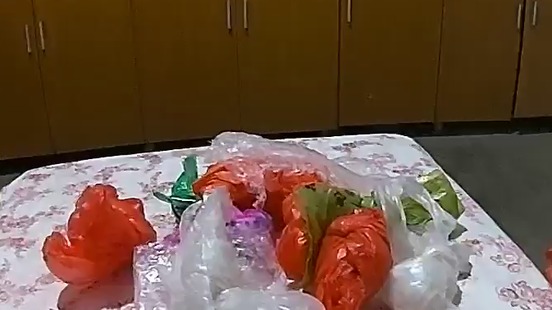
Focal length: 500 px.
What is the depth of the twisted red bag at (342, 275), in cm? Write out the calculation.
Actual size ≈ 5.4 cm
Opposite edges: (313, 266), (382, 289)
Size in pixels = √((382 − 313)² + (289 − 266)²) = 73 px
Depth = focal length × actual size / size in pixels = 500 × 5.4 / 73 = 37.0 cm
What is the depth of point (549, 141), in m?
2.076
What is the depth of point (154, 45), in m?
1.677
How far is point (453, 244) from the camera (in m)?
0.407
